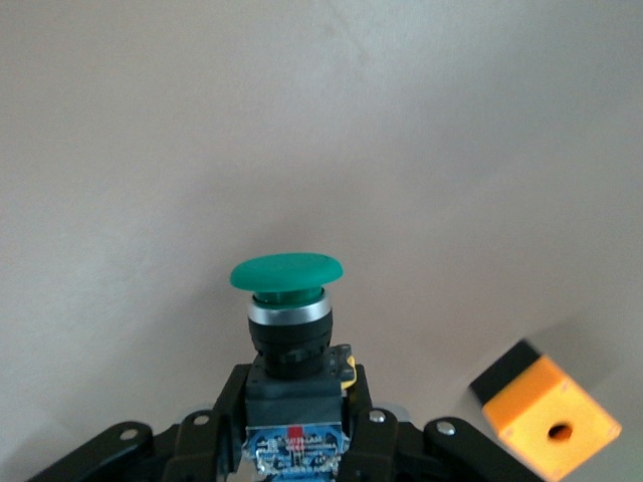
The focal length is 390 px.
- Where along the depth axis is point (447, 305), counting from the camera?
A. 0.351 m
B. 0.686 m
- A.
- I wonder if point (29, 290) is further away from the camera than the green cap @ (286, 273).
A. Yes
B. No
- A.
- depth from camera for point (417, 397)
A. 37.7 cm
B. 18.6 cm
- A.
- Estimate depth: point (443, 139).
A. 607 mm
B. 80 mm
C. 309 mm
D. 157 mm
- C.
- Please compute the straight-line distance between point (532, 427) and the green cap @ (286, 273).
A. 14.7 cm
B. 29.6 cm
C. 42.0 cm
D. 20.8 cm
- B.
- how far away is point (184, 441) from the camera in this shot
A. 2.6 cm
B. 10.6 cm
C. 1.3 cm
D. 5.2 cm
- B.
